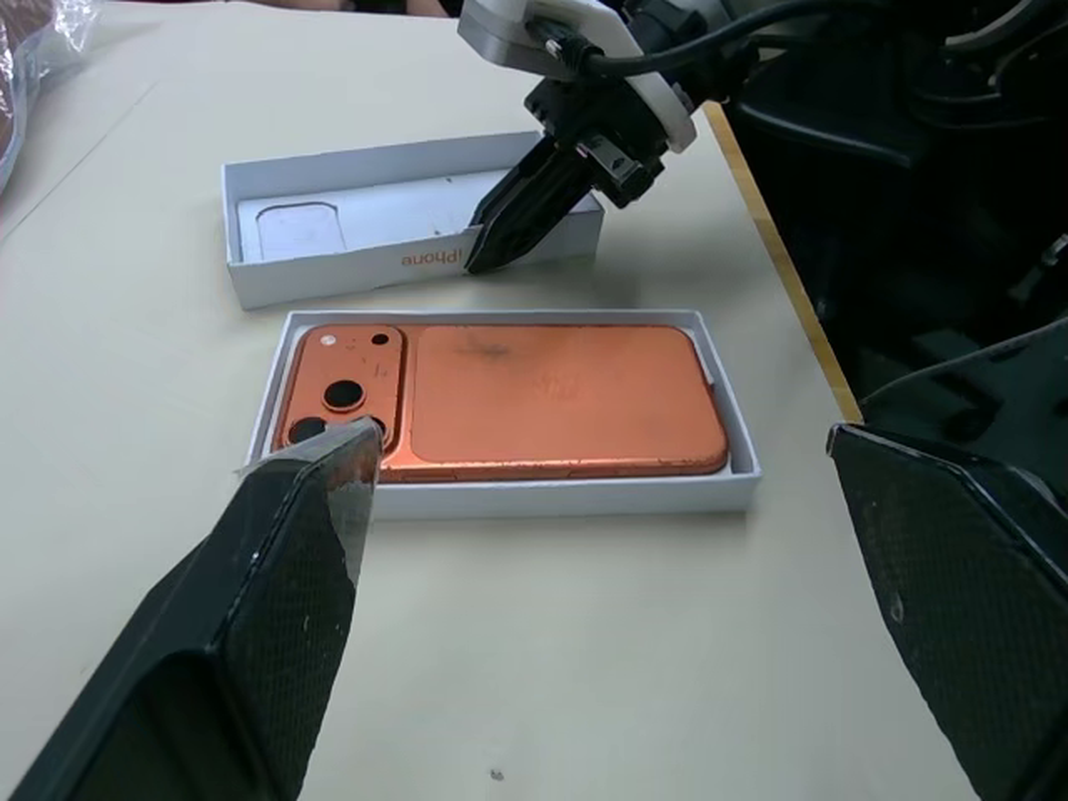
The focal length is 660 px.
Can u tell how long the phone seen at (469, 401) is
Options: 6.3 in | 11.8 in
6.3 in
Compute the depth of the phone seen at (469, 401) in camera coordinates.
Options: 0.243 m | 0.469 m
0.243 m
